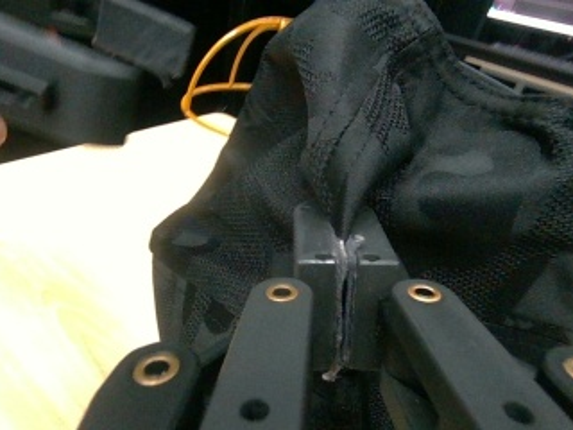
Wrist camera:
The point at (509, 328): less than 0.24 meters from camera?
yes
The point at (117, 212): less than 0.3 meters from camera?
no
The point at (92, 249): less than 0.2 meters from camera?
no
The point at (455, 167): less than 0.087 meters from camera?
no
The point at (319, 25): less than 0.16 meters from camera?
yes
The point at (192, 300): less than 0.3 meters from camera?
yes
